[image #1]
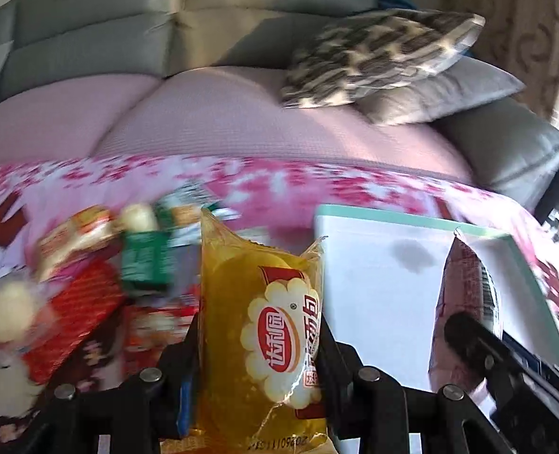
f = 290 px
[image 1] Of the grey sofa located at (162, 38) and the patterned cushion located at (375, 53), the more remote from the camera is the grey sofa.
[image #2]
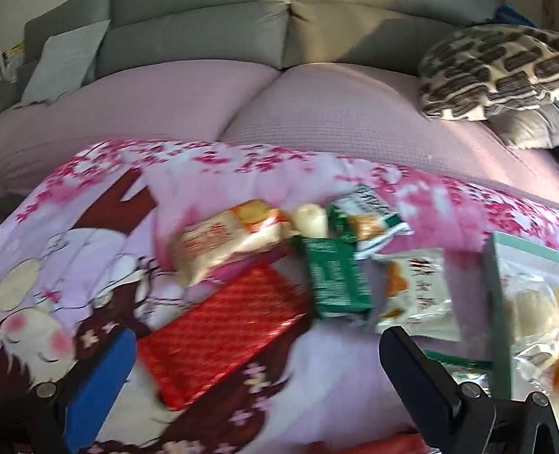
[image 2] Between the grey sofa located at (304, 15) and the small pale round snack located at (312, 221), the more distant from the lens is the grey sofa.
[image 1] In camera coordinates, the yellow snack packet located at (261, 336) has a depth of 80 mm.
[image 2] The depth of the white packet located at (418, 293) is 195 mm.
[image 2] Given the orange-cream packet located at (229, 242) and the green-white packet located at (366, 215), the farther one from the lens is the green-white packet.
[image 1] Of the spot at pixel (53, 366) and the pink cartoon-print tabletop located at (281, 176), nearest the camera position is the spot at pixel (53, 366).
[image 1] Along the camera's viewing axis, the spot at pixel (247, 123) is 459 mm out.
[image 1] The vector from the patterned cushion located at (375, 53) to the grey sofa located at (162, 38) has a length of 699 mm.
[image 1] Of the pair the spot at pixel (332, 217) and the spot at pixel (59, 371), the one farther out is the spot at pixel (332, 217).
